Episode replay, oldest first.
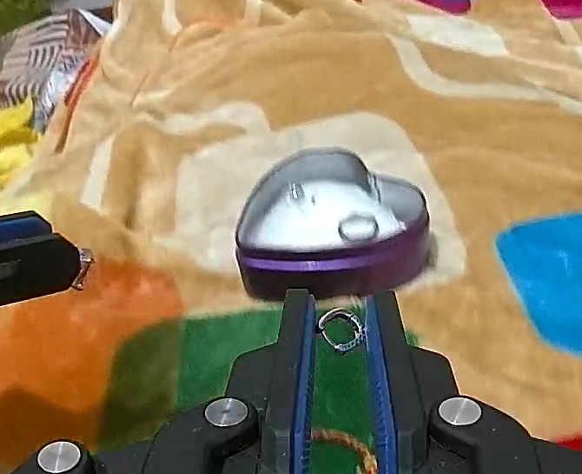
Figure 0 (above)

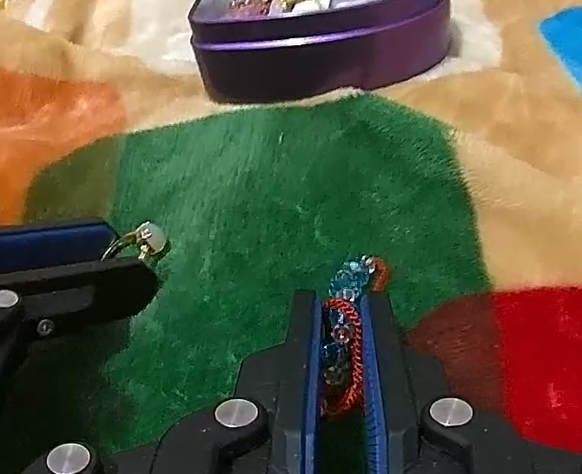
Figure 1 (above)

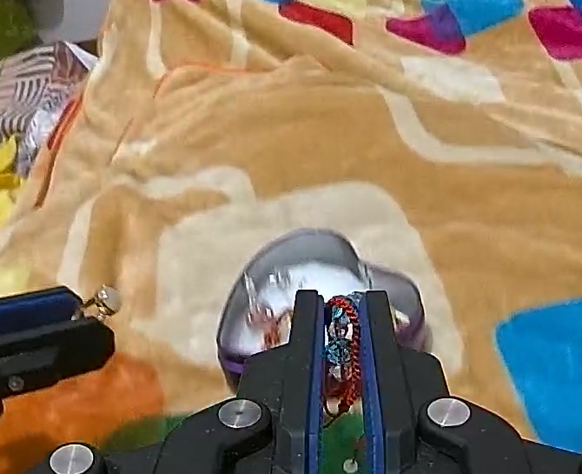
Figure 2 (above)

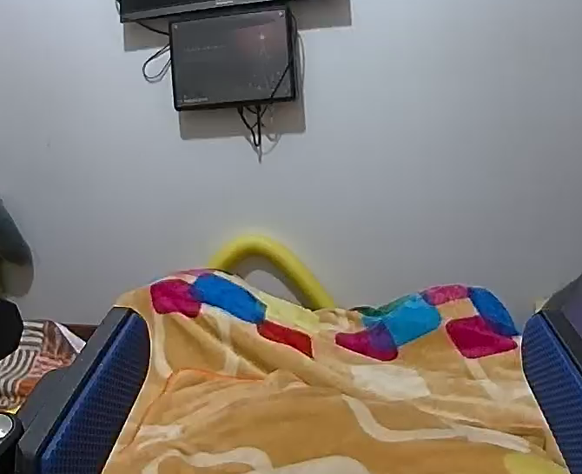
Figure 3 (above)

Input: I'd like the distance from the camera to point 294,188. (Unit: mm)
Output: 1715
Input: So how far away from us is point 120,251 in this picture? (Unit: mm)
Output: 1849
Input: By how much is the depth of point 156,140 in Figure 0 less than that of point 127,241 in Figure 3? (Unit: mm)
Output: 1440
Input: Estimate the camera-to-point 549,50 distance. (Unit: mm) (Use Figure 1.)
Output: 179
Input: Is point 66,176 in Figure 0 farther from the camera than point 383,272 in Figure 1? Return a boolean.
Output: true
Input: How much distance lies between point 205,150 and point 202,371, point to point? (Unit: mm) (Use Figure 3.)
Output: 1021
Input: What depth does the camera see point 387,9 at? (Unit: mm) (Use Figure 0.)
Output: 664
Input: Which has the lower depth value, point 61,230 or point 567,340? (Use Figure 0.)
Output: point 567,340
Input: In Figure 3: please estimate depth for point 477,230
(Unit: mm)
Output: 1674
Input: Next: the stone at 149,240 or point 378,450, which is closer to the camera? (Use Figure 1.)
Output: point 378,450
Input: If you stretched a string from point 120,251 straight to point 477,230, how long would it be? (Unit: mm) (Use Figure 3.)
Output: 1225
